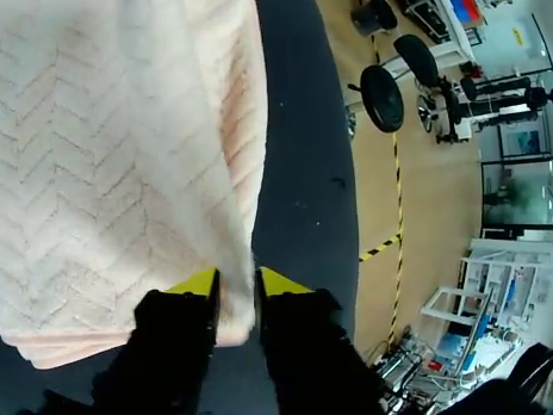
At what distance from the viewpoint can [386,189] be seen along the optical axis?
1.542 metres

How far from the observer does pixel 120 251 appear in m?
0.115

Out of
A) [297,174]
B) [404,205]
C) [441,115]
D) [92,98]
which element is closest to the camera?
[92,98]

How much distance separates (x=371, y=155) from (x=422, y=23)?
2.171 m

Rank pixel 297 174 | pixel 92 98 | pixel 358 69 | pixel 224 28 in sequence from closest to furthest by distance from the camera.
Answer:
pixel 92 98 → pixel 224 28 → pixel 297 174 → pixel 358 69

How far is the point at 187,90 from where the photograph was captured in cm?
12.0

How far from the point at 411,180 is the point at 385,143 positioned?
0.449 m

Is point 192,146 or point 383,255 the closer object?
point 192,146

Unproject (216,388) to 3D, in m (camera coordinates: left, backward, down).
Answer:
(0.048, -0.186, 0.171)

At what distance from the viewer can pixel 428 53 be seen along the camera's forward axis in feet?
2.539

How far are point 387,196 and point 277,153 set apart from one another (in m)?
1.545

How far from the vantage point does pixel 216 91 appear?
162mm

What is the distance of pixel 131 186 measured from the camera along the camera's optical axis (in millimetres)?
115

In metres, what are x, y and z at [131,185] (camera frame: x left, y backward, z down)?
(0.075, -0.115, -0.010)

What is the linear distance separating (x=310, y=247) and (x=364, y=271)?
139.5 cm

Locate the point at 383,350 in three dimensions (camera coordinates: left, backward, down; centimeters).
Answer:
(-94.2, -175.3, 121.6)

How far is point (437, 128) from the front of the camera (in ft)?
6.854

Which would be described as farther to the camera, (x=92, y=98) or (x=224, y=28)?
(x=224, y=28)

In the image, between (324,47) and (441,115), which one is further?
(441,115)

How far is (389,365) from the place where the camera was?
1643mm

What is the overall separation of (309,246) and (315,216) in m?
0.027

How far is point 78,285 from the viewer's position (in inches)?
4.10

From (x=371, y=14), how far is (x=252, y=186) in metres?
1.759
